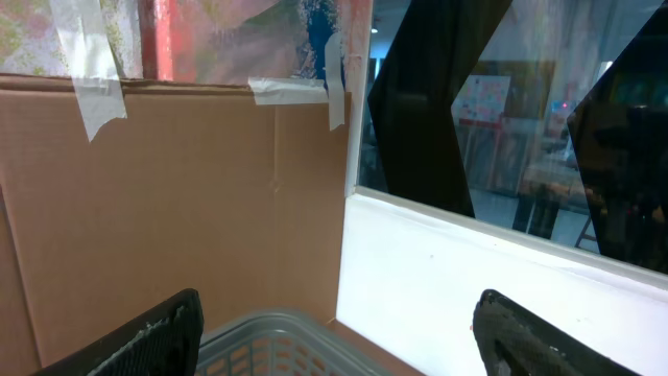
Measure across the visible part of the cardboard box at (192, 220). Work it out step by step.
True size ≈ 59.9 cm
Opposite edges: (9, 220), (342, 220)
Apparent size = 342 - 9 = 333 px
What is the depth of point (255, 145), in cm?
59.7
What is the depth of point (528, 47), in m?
0.57
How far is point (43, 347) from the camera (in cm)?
42.4
